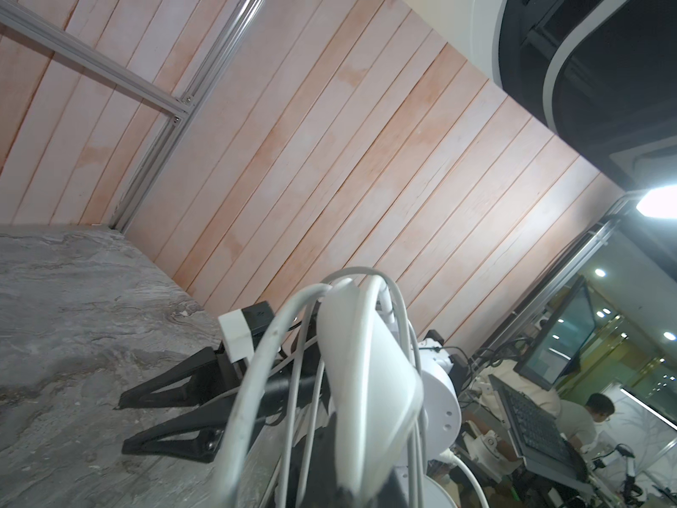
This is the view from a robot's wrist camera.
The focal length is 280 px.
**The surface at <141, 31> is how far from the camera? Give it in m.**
I'd estimate 0.623 m.

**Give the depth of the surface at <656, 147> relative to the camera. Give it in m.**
It's roughly 1.855 m from the lens.

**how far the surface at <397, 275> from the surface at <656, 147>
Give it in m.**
It's about 2.379 m.

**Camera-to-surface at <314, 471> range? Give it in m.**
The camera is 0.066 m from the surface at <314, 471>.

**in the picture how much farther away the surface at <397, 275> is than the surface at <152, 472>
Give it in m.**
By about 0.354 m.

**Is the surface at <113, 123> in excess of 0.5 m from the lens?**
yes

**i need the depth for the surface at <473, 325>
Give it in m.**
I'd say 0.763 m.

